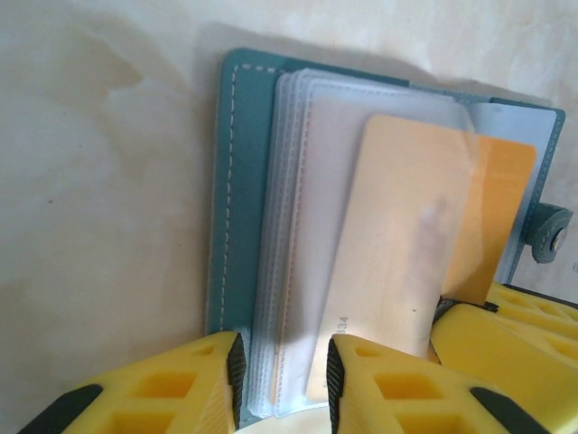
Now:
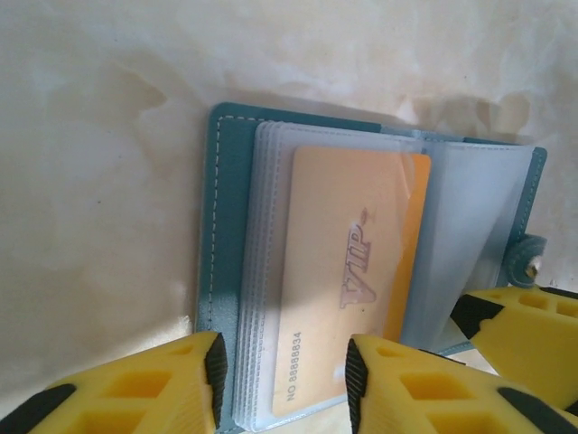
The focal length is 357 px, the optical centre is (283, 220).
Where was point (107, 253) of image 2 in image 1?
[63, 263]
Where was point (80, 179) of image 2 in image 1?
[28, 171]
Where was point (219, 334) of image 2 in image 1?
on the gripper
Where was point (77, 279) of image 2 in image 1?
[22, 295]
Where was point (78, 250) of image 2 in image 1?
[24, 260]
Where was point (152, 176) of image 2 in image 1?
[121, 171]
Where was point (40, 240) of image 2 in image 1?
out of view
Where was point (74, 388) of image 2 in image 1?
on the gripper
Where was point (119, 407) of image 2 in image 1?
on the gripper
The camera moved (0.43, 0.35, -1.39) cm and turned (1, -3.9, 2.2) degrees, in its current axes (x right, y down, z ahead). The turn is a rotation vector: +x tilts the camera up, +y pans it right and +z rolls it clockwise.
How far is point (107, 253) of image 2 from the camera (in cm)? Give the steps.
Same point in image 1: (63, 263)
Lens distortion: small
Corrected for the turn = (63, 263) rotated by (-1, 3.9, -2.2) degrees = (97, 275)
Disparity in y = 275 - 253 = 22 px
Pixels from centre = 275 - 220 = 55 px
Depth = (focal length * move down - pixels from centre * move ahead) / disparity = (357 * 0.35 - 55 * (-1.39)) / 22 = (124.95 - (-76.45)) / 22 = 201.4 / 22 = 9.2 cm
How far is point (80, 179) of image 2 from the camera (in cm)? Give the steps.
Same point in image 1: (28, 171)
Lens distortion: small
Corrected for the turn = (28, 171) rotated by (-1, 3.9, -2.2) degrees = (62, 188)
Disparity in x = 62 - 80 = -18 px
Pixels from centre = 62 - 283 = -221 px
Depth = (focal length * move right - pixels from centre * move ahead) / disparity = (357 * 0.43 - (-221) * (-1.39)) / (-18) = (153.51 - 307.19) / (-18) = -153.68 / (-18) = 8.5 cm
